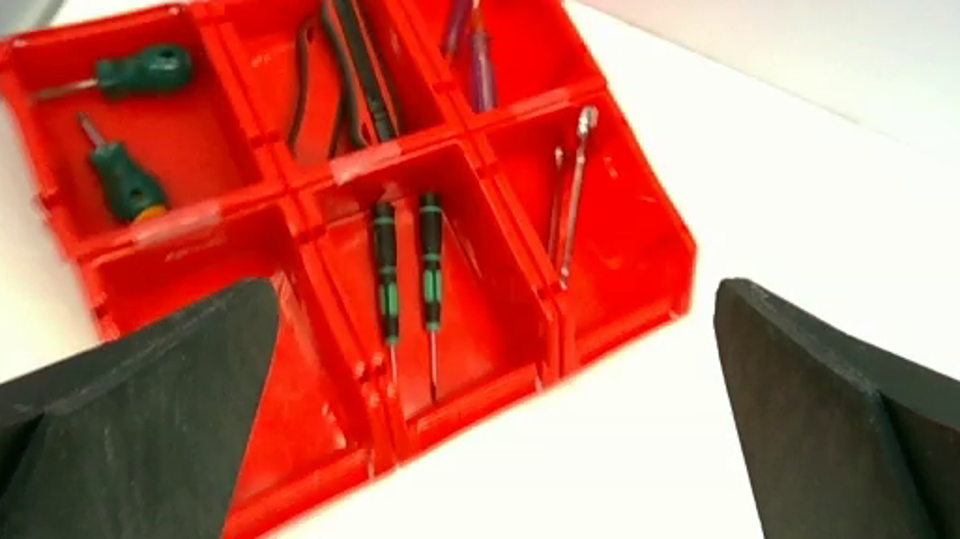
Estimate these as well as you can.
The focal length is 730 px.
Which direction, right or left, would the screwdriver at (135,197) travel in this view if relocated to the gripper's other side?
Answer: Right
If objects in the photo were listed from top to bottom, which of the screwdriver at (135,197) or the silver wrench at (588,116) would come later?
Answer: The screwdriver
If a crop mistakenly cut the screwdriver at (135,197) out of the photo, which half was removed, left or right?
Answer: Left
